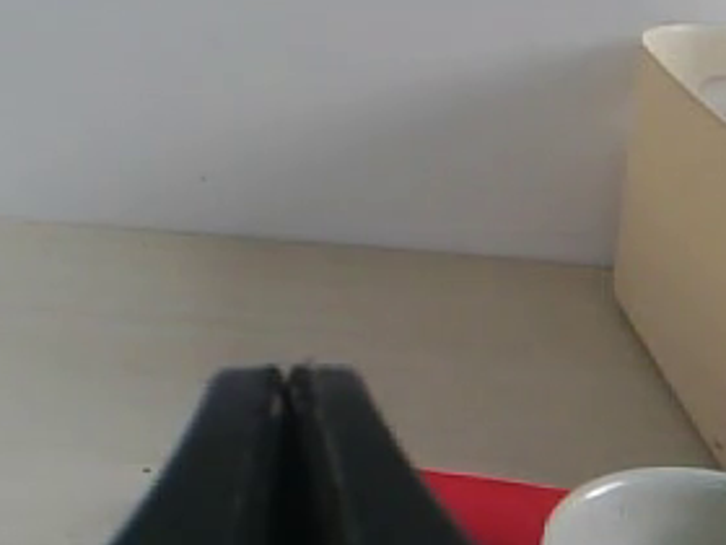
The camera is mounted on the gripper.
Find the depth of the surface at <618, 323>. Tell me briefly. 68.2 cm, roughly.
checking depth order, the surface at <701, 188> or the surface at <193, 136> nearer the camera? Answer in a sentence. It looks like the surface at <701, 188> is nearer.
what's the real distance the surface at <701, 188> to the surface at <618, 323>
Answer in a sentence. I get 12.2 cm.
